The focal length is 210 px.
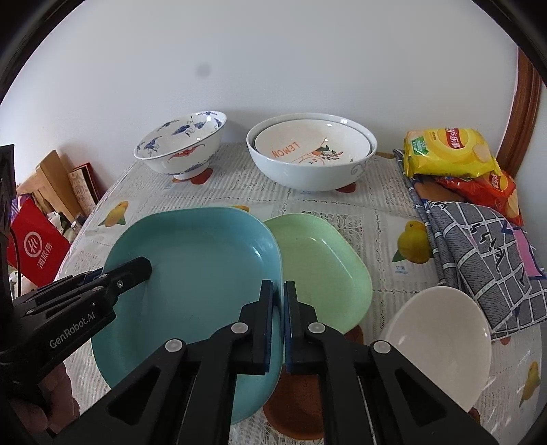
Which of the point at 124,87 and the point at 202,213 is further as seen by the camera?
the point at 124,87

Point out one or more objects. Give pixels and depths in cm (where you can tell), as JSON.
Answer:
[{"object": "white bowl", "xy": [441, 338], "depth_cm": 13.8}, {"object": "brown dish", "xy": [293, 417]}, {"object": "checked cloth", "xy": [479, 246]}, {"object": "green plate", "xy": [321, 263], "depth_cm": 22.6}, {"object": "teal plate", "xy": [202, 263], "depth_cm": 15.2}]

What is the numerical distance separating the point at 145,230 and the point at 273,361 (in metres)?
0.142

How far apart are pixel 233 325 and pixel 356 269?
155mm

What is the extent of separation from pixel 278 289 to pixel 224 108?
409 millimetres

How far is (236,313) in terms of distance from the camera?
0.129 metres

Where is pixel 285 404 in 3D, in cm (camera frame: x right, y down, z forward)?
(0.6, 13.5, 12.7)

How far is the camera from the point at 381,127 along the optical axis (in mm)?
355

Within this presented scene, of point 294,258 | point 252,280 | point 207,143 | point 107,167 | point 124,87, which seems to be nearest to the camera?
point 252,280

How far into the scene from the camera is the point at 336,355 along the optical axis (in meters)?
0.060

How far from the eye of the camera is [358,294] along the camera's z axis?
0.633ft

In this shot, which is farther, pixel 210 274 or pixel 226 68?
pixel 226 68

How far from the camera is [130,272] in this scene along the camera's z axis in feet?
0.406

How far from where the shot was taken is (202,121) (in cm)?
37.3

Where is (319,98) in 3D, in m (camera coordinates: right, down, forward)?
(0.080, -0.258, 0.339)

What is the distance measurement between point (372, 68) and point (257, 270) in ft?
1.313

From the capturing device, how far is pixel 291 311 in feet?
0.289

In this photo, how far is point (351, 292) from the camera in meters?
0.201
